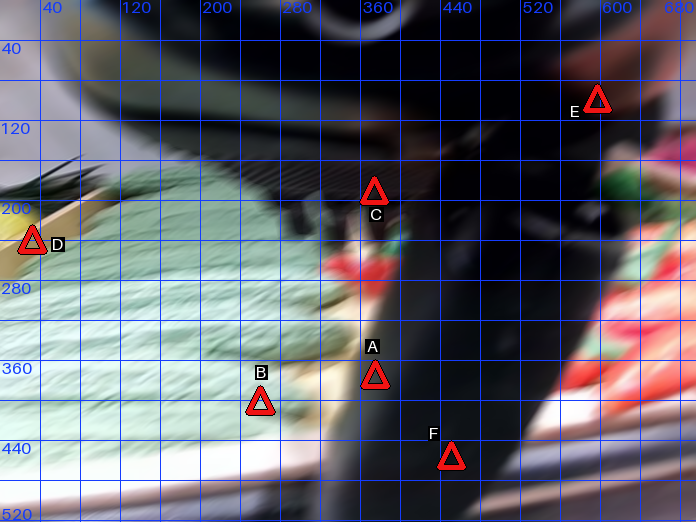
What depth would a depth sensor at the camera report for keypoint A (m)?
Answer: 0.065 m
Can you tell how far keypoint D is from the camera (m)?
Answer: 0.369 m
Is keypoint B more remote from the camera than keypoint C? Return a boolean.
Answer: true
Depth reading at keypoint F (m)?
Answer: 0.063 m
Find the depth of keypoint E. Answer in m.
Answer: 0.045 m
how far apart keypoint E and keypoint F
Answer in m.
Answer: 0.063 m
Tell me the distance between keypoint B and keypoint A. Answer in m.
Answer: 0.114 m
